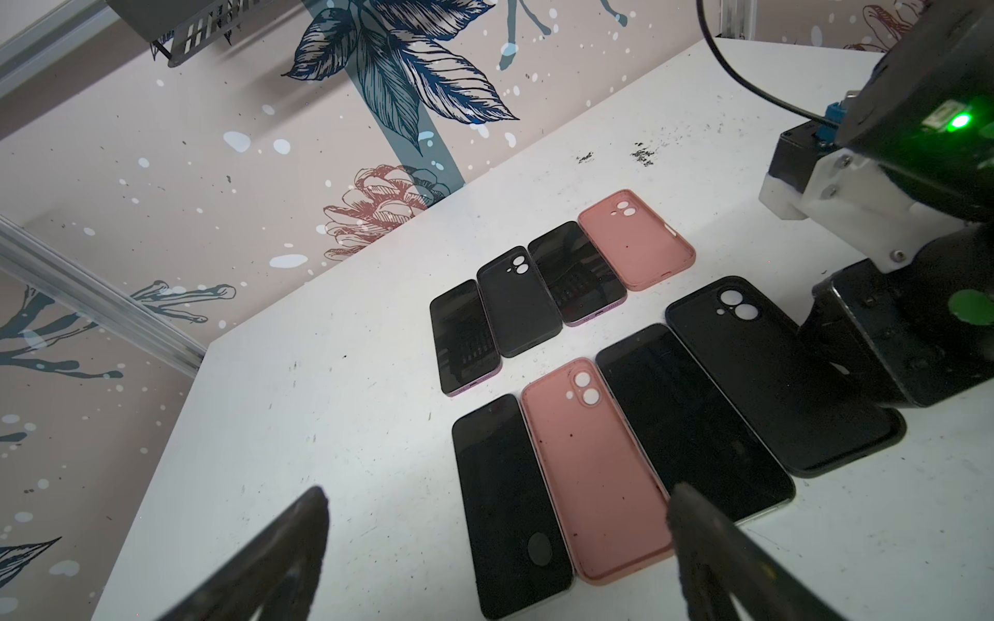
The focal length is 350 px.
the black case at (516, 300) left/right of gripper	right
the pink case at (634, 239) depth along approach from the gripper tips (cm)	32.8
the black case at (516, 300) offset from the jaw tips along pointing direction (cm)	30.9
lateral move to align with the pink case at (634, 239) (cm; positive means right)	16.6
